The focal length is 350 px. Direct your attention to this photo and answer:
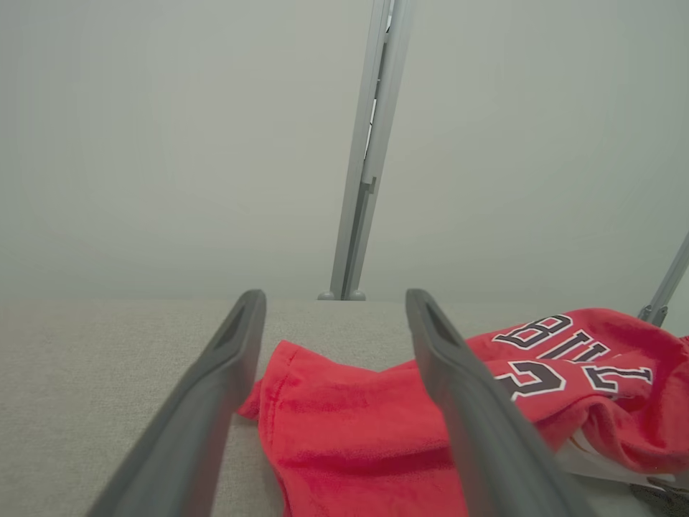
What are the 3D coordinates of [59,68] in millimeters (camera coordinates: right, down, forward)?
(-438, -293, 531)

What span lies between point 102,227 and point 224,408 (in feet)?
2.297

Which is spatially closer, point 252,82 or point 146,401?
point 146,401

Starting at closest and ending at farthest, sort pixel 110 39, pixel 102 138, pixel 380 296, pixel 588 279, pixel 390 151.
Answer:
1. pixel 110 39
2. pixel 102 138
3. pixel 390 151
4. pixel 380 296
5. pixel 588 279

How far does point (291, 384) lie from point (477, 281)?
735 millimetres

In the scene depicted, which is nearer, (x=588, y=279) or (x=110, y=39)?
(x=110, y=39)

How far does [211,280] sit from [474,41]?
26.92 inches

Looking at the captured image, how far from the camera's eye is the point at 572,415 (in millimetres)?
218

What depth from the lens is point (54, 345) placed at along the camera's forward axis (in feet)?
1.014

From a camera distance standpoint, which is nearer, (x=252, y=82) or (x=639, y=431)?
(x=639, y=431)

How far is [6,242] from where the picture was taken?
1.954 feet

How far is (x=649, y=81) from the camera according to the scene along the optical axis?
77.1 centimetres

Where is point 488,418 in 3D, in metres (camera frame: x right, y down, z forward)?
(0.027, 0.030, 0.065)

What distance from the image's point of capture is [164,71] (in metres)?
0.568

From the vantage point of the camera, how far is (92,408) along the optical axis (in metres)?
0.246

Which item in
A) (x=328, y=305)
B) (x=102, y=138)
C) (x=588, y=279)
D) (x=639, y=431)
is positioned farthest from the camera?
(x=588, y=279)

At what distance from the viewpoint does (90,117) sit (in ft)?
1.851

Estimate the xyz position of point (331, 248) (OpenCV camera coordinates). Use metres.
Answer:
(-0.026, -0.020, 0.757)

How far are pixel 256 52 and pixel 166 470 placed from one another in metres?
0.665

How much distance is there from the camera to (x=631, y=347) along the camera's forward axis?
279 millimetres

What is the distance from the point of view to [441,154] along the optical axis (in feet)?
2.414

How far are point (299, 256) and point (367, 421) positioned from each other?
53.9 centimetres

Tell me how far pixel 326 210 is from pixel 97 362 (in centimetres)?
49.9
